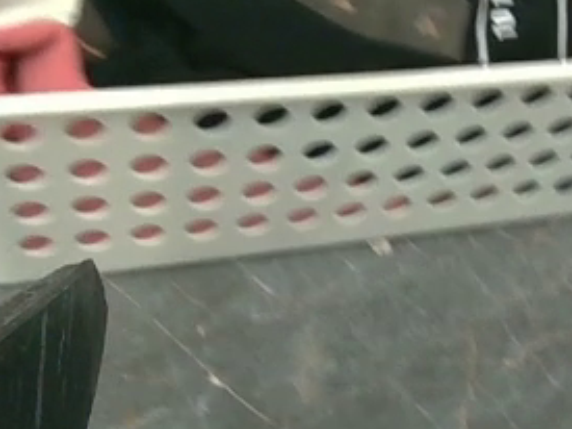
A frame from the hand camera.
Prompt: Tell me: the spot at pixel (88, 128) or the spot at pixel (177, 294), which is nearer the camera?
Response: The spot at pixel (88, 128).

Prompt: The spot at pixel (152, 409): less than 20 centimeters from camera? Yes or no?
Response: No.

Prompt: Along the viewing direction, how far away is the spot at pixel (55, 280)?
Response: ~13 centimeters.

Prompt: Length of the straight line joining the spot at pixel (88, 128) and the spot at pixel (177, 294)?
Response: ~7 centimeters.

Prompt: i need the depth for the spot at pixel (448, 171)
Response: ~26 centimeters.

Prompt: How far into the scene is the spot at pixel (294, 38), counting from the camera?
Response: ~22 centimeters.

Prompt: how far away is the spot at pixel (258, 307) from the camera in this shot
Response: ~27 centimeters.

